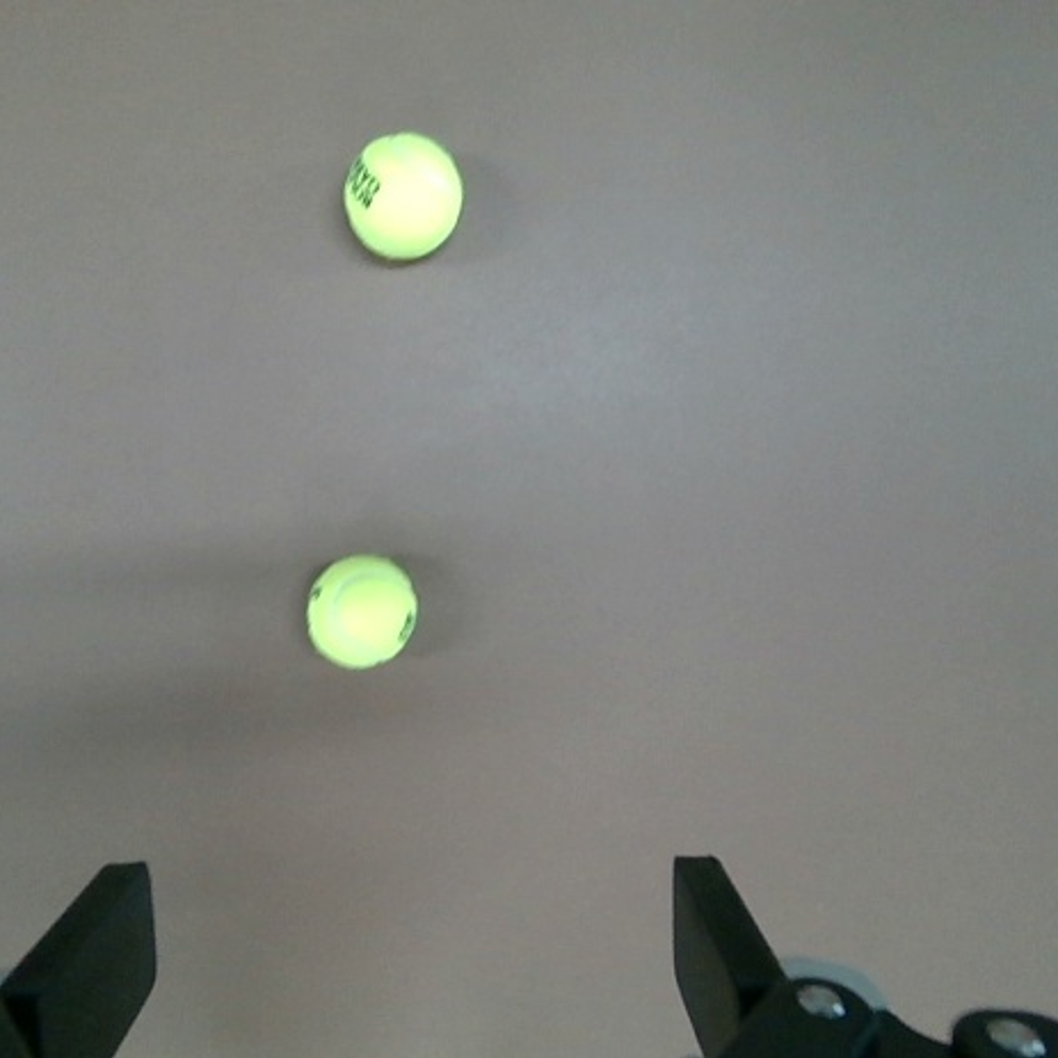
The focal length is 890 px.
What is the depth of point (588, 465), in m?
0.575
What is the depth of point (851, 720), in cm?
60.6
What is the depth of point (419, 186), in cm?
49.6
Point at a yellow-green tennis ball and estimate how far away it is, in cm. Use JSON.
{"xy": [403, 188], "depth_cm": 49.5}
